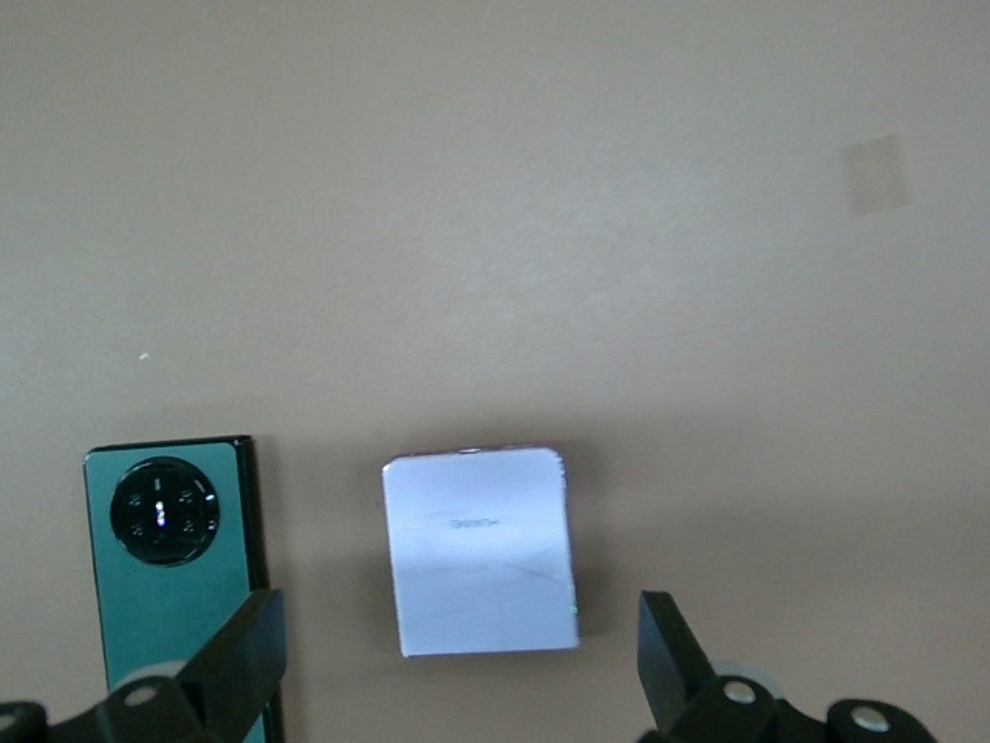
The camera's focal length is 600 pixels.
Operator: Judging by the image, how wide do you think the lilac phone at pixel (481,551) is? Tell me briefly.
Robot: Somewhere near 7.5 cm.
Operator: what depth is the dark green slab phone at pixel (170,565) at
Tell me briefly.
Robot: Maybe 25.5 cm.
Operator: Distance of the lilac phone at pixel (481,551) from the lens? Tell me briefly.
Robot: Approximately 24.8 cm.
